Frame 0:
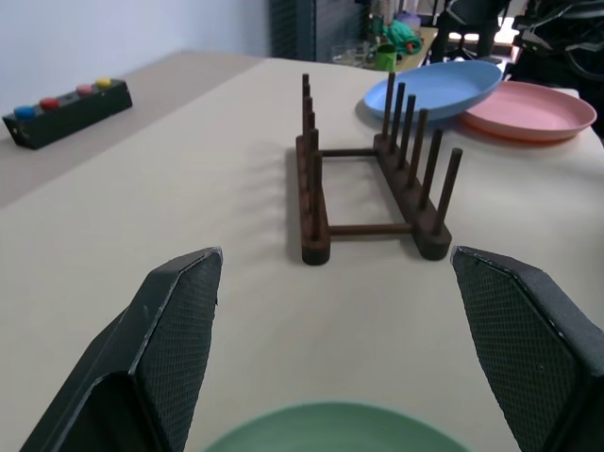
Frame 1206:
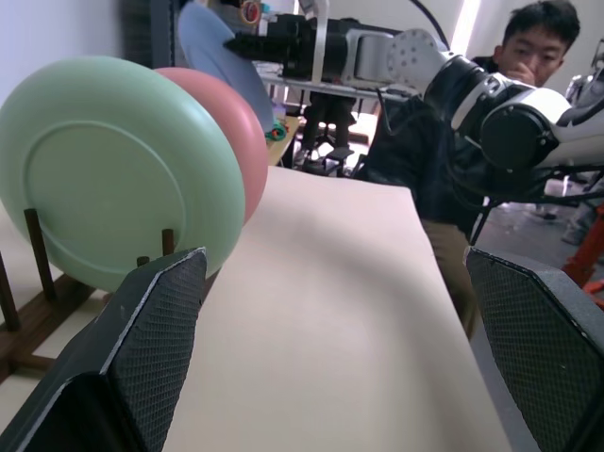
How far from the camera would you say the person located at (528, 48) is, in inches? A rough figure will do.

35in

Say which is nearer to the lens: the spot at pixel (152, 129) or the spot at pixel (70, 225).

the spot at pixel (152, 129)

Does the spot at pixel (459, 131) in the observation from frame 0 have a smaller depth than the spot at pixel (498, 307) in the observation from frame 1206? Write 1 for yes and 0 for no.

0

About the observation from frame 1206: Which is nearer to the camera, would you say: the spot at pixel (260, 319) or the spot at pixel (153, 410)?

the spot at pixel (153, 410)

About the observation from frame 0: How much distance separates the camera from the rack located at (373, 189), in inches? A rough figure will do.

15in

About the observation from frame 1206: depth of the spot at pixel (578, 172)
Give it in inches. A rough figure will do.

13in

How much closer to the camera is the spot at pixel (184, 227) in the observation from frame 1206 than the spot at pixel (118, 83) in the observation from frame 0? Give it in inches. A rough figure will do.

12in

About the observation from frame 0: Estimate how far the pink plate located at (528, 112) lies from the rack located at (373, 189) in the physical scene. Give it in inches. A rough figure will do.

13in

